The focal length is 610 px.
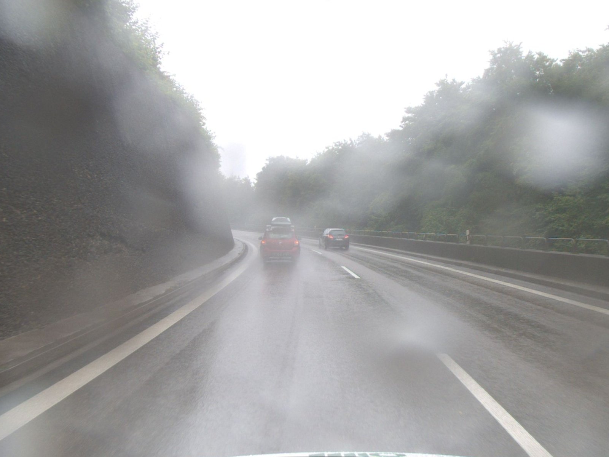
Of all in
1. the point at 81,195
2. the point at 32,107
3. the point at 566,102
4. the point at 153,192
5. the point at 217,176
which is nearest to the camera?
the point at 32,107

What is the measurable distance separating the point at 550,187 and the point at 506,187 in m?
11.7

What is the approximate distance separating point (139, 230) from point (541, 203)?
27.8m

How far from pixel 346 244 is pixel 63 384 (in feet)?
124

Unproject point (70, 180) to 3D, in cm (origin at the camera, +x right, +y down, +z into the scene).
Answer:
(-412, -81, 1099)

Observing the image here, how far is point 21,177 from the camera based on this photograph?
9.14 meters

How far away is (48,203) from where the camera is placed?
9.81 m

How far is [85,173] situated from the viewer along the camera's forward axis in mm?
11887

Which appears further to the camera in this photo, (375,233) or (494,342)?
(375,233)

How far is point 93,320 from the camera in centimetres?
936

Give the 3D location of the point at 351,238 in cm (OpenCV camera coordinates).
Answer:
(333, 69, 4360)

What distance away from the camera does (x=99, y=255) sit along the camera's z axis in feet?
38.0

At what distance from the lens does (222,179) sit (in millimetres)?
60075

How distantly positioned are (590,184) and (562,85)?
10.6 metres

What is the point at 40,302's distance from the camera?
28.7ft

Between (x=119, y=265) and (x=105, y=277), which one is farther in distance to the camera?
(x=119, y=265)

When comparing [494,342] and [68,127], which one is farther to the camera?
[68,127]

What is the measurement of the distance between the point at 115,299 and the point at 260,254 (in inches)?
531

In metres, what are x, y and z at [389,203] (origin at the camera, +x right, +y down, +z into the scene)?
(9.41, -2.60, 67.48)

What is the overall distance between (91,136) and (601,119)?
28.9 meters

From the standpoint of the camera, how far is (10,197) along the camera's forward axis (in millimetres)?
8744

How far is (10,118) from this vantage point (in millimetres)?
9504

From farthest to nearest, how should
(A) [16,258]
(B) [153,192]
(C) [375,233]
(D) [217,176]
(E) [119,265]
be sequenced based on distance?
(C) [375,233] → (D) [217,176] → (B) [153,192] → (E) [119,265] → (A) [16,258]
